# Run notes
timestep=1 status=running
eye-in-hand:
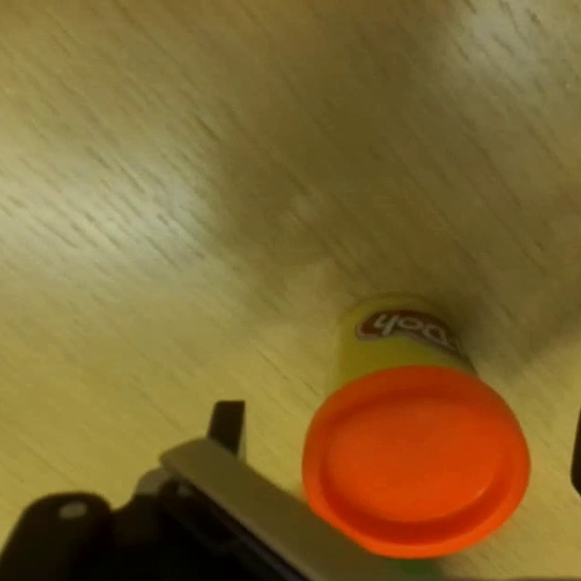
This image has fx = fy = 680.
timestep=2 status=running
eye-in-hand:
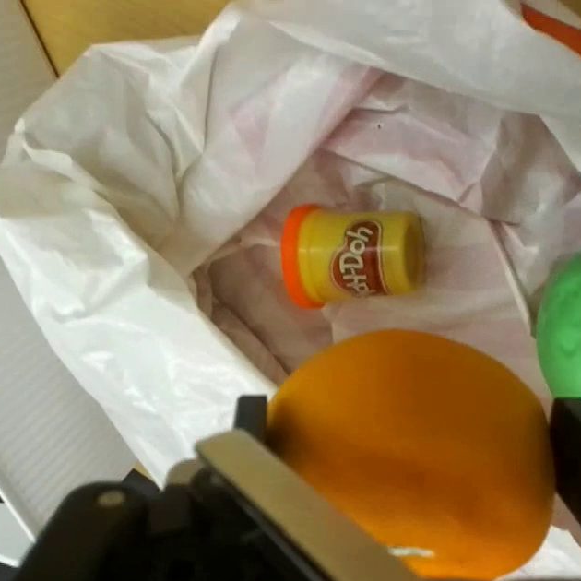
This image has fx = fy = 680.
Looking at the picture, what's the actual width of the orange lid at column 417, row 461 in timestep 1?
5.0 centimeters
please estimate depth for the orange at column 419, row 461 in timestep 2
13.3 centimeters
